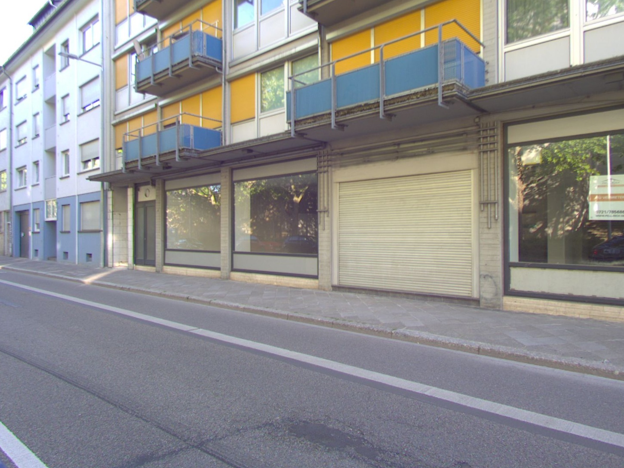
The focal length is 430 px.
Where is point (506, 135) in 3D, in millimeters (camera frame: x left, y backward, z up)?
(-3536, -7773, 1738)

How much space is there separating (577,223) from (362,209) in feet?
26.7

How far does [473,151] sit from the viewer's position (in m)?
8.17

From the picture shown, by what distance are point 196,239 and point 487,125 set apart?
1200 cm

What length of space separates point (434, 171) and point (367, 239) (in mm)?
2167

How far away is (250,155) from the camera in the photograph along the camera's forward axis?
12.1 meters

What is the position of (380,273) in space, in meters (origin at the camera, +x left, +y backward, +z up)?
(-1.53, -9.60, -0.85)

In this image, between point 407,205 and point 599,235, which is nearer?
point 407,205

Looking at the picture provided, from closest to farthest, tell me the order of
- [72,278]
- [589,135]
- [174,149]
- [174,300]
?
[589,135], [174,300], [174,149], [72,278]

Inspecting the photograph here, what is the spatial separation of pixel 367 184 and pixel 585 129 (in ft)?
14.3

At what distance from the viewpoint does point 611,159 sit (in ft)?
37.9

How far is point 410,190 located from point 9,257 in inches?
1170

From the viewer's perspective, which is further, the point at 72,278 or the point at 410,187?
the point at 72,278

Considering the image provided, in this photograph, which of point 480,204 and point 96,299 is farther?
point 96,299

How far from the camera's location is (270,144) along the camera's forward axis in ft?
34.8

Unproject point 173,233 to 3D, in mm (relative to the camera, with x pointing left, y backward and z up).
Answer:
(5177, -16090, 11)

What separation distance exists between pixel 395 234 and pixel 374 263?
84cm

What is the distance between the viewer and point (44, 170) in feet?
80.7

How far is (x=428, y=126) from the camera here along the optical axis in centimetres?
871

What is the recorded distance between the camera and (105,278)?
15059mm

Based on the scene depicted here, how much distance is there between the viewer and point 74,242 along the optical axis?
69.7 feet

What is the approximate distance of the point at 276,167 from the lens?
38.8 feet

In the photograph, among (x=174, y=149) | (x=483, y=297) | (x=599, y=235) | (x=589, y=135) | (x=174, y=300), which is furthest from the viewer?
(x=599, y=235)
